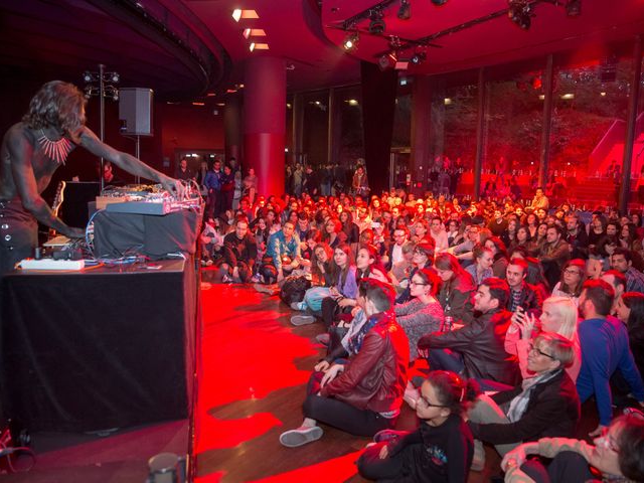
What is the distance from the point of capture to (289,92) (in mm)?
20295

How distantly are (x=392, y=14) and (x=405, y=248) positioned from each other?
4710 mm

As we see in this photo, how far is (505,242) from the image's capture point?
8.37m

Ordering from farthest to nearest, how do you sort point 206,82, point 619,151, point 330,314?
1. point 206,82
2. point 619,151
3. point 330,314

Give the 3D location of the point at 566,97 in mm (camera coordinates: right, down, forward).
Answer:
(5800, -3431, 12068)

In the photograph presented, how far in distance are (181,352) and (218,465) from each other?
0.99 metres

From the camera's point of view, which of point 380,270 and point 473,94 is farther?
point 473,94

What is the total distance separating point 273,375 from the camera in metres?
4.36

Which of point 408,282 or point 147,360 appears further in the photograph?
point 408,282

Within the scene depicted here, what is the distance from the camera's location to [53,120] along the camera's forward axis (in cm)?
253

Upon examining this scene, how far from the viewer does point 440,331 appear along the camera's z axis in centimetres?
442

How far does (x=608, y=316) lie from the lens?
3583mm

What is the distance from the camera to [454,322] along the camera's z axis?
485 centimetres

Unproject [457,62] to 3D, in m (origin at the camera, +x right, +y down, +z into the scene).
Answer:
(3.59, -4.74, 13.50)

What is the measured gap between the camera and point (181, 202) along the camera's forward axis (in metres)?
2.85

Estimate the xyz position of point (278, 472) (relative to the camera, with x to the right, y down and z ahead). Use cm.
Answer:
(-25, 134, 297)

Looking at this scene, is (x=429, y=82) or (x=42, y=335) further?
(x=429, y=82)

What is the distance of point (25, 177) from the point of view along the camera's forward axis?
2521 mm

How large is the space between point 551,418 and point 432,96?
45.9 feet

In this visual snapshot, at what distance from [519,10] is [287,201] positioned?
274 inches

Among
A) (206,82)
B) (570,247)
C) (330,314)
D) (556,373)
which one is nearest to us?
(556,373)

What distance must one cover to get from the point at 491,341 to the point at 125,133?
246 inches

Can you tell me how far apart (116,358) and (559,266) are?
5762mm
